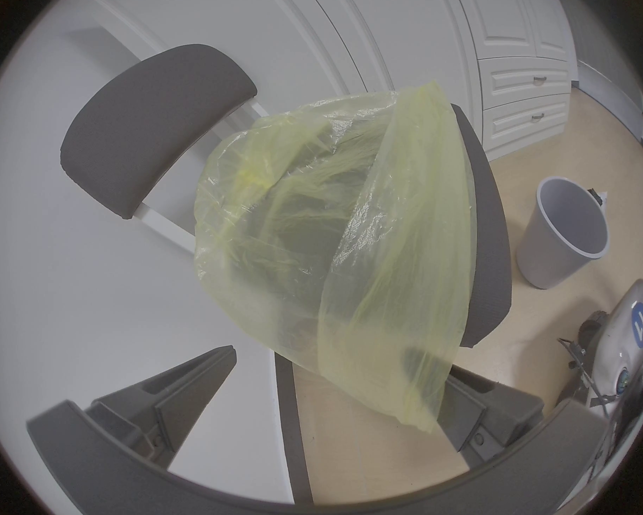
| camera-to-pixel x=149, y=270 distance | 31.5 cm |
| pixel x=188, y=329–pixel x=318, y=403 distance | 45.1 cm |
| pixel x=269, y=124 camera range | 19.8 cm |
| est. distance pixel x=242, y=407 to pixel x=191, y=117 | 63.6 cm |
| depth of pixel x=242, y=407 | 36.1 cm |
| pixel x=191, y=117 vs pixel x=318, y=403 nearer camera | pixel x=191, y=117 |
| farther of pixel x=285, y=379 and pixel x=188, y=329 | pixel x=285, y=379 |
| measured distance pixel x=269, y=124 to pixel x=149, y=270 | 39.9 cm |
